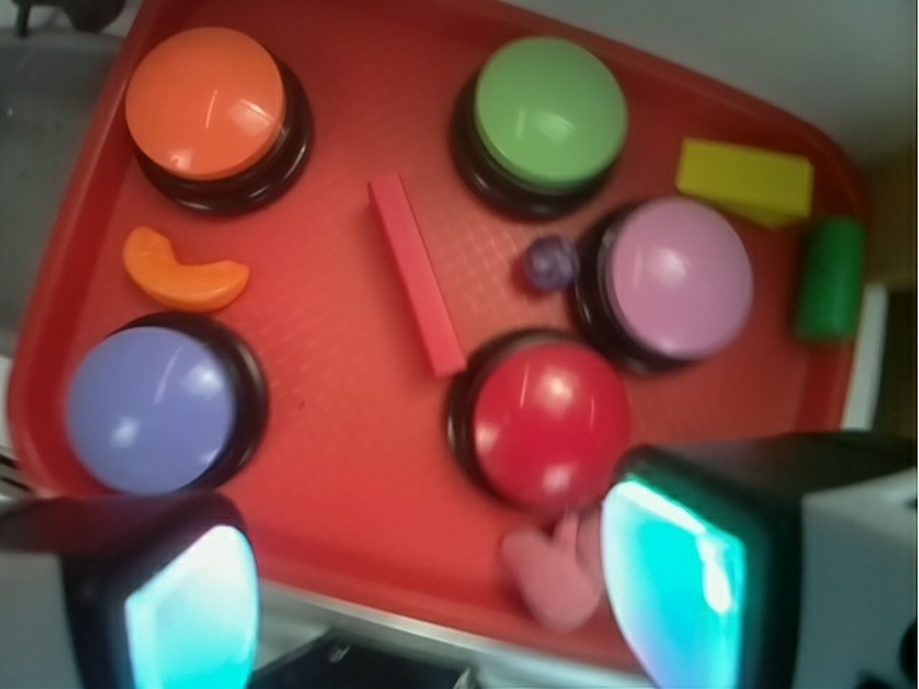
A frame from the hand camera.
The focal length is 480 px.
how wide would u say the red button near 550,416 is
Answer in a sentence.
Answer: Width-wise, the red button near 550,416 comes in at 7.0 centimetres.
At what distance from the camera does the red button near 550,416 appear? Answer in a sentence.
Answer: The estimated depth of the red button near 550,416 from the camera is 19.9 centimetres.
